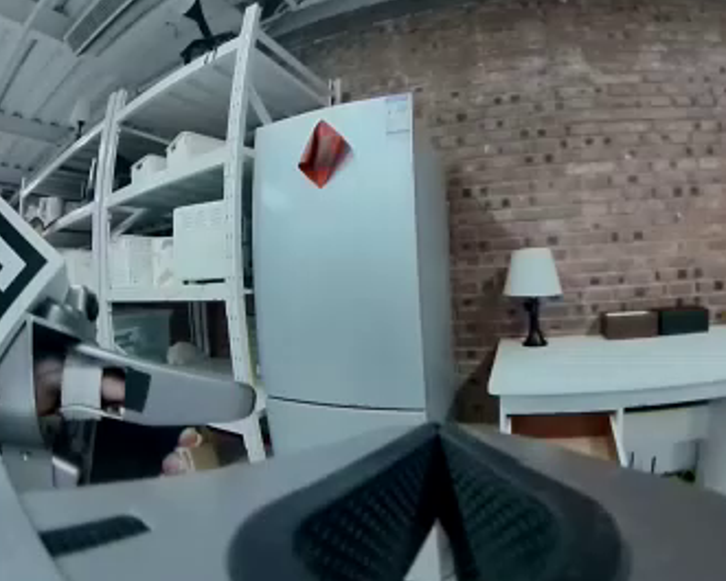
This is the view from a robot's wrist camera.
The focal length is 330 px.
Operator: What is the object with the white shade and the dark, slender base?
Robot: It is a table lamp.
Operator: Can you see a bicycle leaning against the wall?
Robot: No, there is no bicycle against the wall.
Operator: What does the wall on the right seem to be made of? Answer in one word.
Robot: Brick
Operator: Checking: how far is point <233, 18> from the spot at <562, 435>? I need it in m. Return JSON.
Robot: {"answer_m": 2.56}
